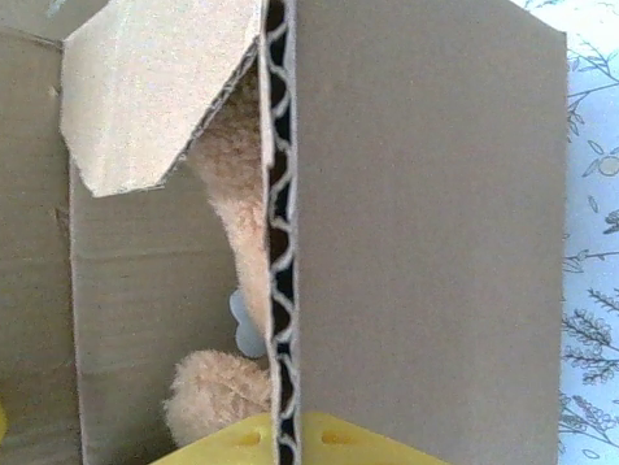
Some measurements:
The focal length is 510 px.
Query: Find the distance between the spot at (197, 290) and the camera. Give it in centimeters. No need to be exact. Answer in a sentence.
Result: Along the camera's viewing axis, the spot at (197, 290) is 24 centimeters out.
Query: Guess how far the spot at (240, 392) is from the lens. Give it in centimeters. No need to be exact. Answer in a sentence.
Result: The estimated depth of the spot at (240, 392) from the camera is 18 centimeters.
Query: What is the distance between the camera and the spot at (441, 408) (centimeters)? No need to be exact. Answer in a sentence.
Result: In this image, the depth of the spot at (441, 408) is roughly 15 centimeters.
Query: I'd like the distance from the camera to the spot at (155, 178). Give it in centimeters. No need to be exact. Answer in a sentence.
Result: The spot at (155, 178) is at a depth of 14 centimeters.
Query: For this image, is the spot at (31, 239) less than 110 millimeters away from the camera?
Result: No
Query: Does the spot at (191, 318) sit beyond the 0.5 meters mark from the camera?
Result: No
